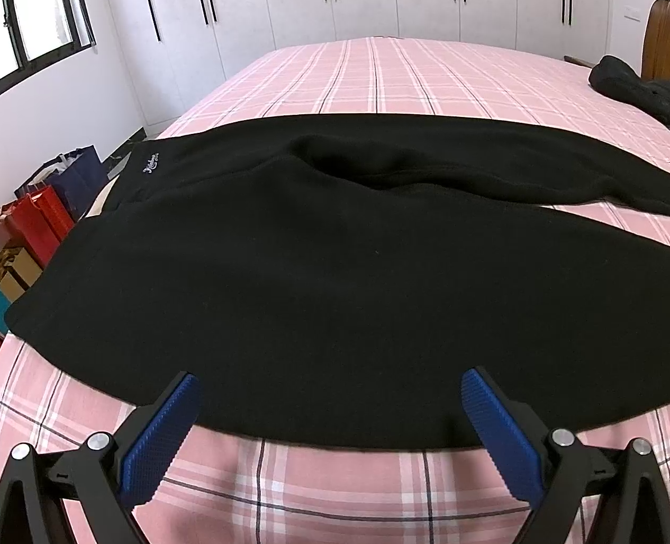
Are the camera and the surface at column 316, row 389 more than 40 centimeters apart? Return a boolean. False
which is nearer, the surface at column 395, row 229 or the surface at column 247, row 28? Should be the surface at column 395, row 229.
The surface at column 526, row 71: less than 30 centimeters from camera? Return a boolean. False
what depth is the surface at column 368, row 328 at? Somewhere near 18.9 centimeters.
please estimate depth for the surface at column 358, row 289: Around 20.9 centimeters.
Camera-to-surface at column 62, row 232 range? It's about 110.8 centimeters away.
